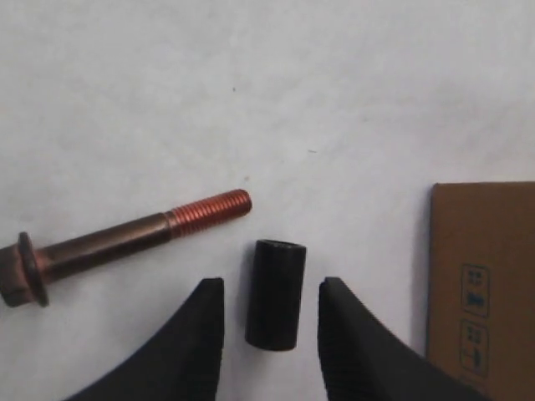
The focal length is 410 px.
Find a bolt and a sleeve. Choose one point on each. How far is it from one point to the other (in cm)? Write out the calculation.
Bolt: at (126, 242), depth ≈ 12.0 cm
Sleeve: at (276, 317), depth ≈ 13.3 cm
Offset across the image ≈ 5.1 cm
Depth offset = 13.3 - 12.0 = 1.3 cm
Distance = √(offset across the image² + depth offset²) = √(5.1² + 1.3²) = 5.3 cm
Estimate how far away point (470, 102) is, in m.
0.20
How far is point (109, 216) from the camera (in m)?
0.13
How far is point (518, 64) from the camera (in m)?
0.21
